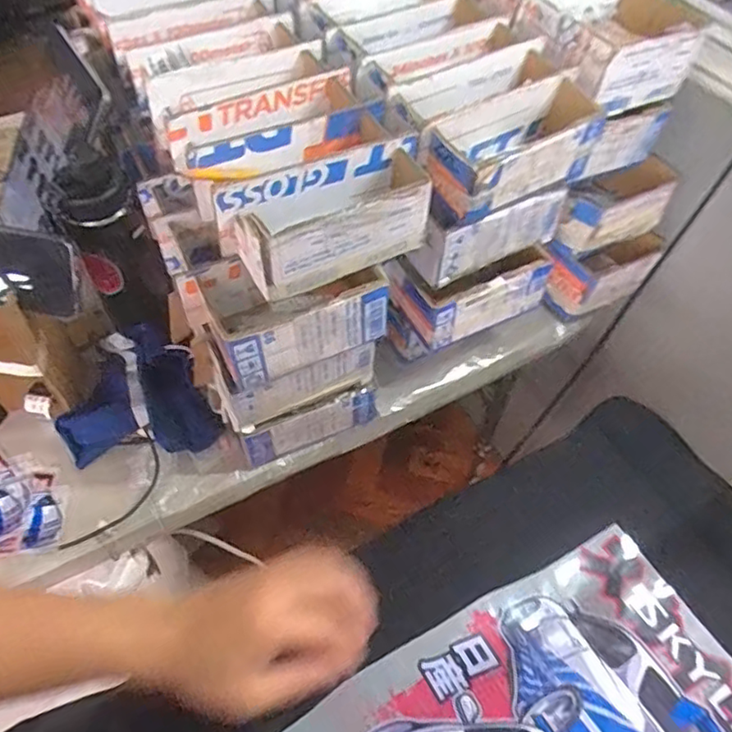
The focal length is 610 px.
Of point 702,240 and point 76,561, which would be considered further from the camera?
point 702,240

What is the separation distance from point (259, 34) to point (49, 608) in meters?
0.58

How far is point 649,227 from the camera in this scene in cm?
79.7

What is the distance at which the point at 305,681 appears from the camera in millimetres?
391

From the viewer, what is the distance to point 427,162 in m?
0.57

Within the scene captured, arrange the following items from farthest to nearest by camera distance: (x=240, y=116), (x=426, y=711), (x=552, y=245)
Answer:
1. (x=552, y=245)
2. (x=240, y=116)
3. (x=426, y=711)

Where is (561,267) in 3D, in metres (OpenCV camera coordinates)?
(0.250, -0.127, 0.777)

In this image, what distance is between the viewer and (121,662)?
0.38 metres

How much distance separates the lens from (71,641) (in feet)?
1.23

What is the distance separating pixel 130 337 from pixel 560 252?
52.2cm

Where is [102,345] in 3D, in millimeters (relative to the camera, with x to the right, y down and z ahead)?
(-312, -24, 719)

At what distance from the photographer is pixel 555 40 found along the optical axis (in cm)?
64.2

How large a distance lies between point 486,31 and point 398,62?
11.0 cm

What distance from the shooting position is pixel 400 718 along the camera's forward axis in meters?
0.43

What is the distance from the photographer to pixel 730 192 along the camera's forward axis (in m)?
0.70

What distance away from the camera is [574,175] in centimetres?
60.9

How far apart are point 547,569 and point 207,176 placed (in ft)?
1.43

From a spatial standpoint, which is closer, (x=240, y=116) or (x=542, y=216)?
(x=240, y=116)

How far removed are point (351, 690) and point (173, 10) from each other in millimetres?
704

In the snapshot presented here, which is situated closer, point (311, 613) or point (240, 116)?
point (311, 613)

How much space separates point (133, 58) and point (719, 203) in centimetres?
67.3

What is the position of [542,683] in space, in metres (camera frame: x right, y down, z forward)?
(0.128, 0.231, 0.442)

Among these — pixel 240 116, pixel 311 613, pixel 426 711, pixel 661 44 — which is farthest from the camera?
pixel 661 44
